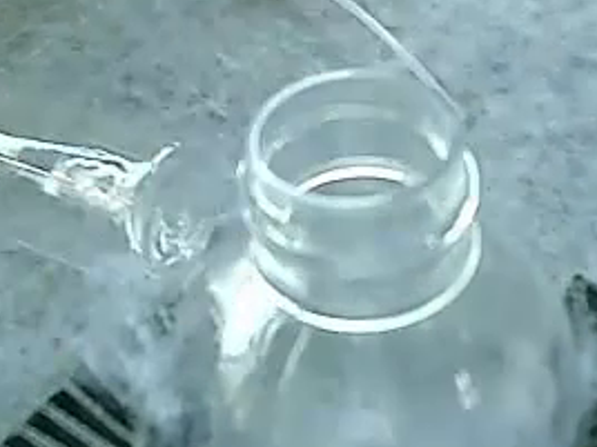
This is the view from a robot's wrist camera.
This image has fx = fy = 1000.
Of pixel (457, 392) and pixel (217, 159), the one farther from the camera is pixel (217, 159).
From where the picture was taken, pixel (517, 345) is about 11cm away.
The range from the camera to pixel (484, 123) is 29cm.
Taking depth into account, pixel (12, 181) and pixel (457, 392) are 22cm apart.
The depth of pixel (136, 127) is 31cm.
